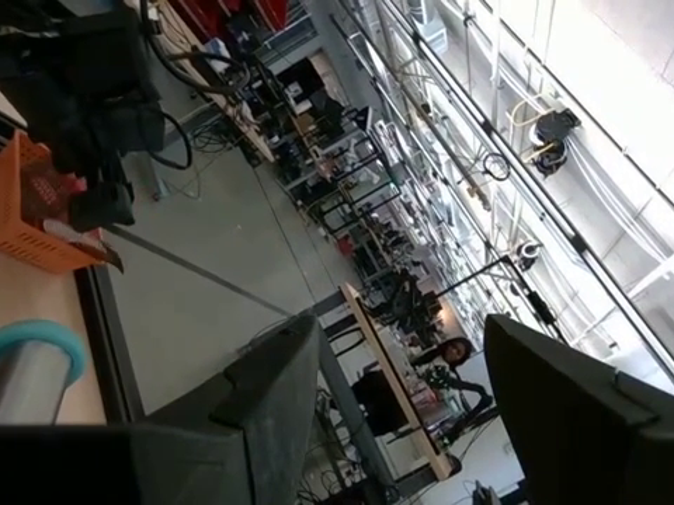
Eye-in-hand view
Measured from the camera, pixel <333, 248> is 5.50 meters away.
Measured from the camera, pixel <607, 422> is 0.06 meters away.
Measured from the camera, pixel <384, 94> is 5.35 meters away.
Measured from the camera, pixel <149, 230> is 2.72 meters away.
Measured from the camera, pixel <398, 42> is 5.40 meters away.
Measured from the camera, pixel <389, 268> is 5.21 meters away.
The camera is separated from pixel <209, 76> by 2.53 meters.
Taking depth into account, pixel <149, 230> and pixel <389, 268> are 3.04 meters apart.
